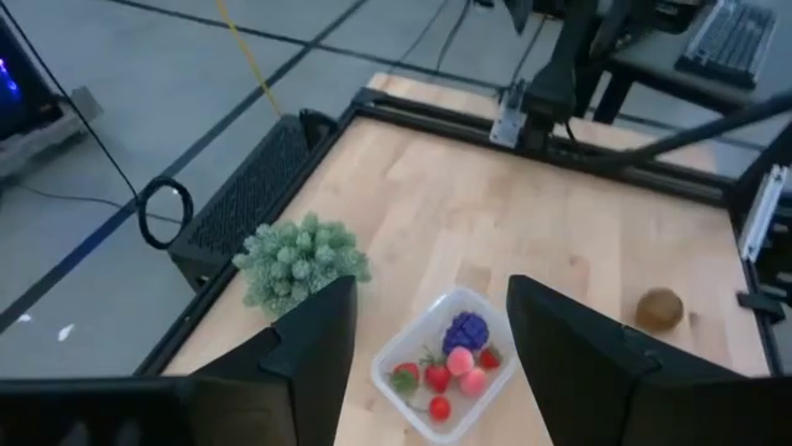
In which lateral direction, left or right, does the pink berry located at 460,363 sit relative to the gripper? Right!
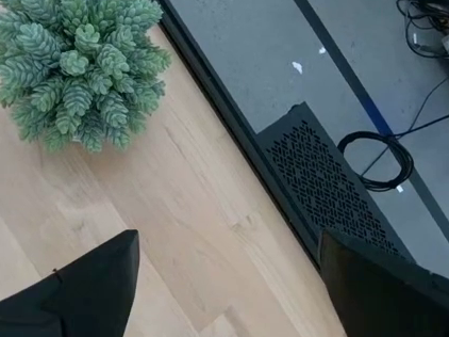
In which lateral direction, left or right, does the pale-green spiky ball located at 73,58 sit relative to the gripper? Left!
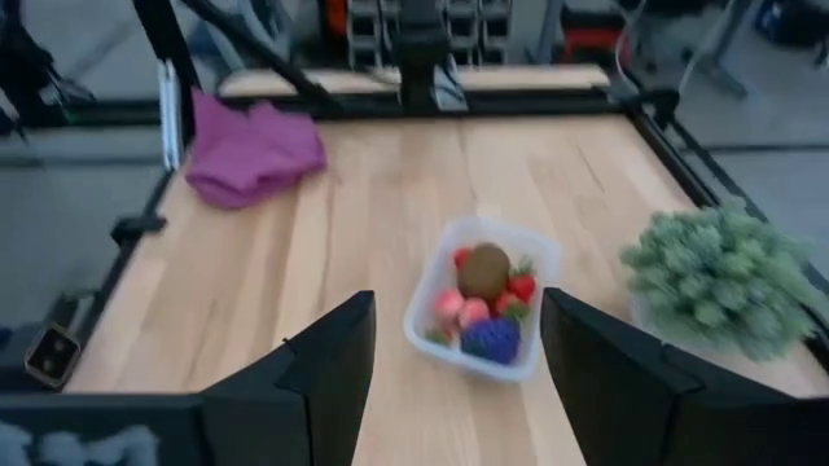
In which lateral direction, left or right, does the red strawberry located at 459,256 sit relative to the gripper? Right!
